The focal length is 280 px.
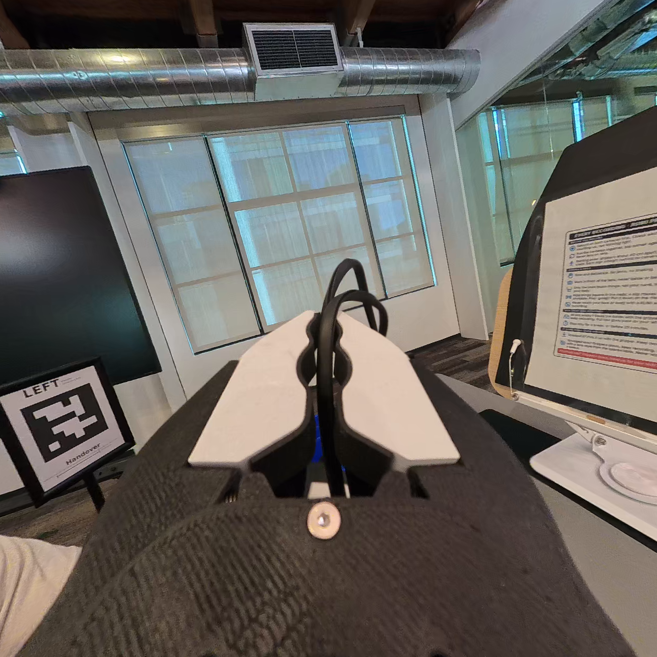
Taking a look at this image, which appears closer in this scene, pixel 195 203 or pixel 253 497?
pixel 253 497

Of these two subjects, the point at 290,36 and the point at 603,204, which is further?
the point at 290,36

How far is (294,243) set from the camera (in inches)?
119.71

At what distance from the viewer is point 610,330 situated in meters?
0.344

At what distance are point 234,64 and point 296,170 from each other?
106.3 cm

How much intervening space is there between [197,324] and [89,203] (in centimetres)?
168.8

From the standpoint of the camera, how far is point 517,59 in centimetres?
231.5

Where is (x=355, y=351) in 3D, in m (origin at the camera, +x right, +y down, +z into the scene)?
(0.010, 0.008, 0.100)

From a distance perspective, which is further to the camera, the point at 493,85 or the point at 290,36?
the point at 493,85

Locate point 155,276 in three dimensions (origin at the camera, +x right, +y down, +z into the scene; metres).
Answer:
(-1.630, -0.490, 2.603)

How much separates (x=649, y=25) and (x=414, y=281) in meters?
3.041

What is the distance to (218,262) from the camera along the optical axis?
2.829 m

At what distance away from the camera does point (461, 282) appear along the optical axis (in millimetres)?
3411

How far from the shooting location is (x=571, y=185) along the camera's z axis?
1.386 ft

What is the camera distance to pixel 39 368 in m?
1.206

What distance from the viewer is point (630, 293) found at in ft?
1.073

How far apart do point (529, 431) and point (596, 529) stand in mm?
217

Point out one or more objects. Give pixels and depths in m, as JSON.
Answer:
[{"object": "framed marker sign", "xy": [64, 423], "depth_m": 0.738}, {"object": "printed sheet", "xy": [604, 302], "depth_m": 0.350}, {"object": "dark screen", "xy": [53, 266], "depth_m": 1.192}]
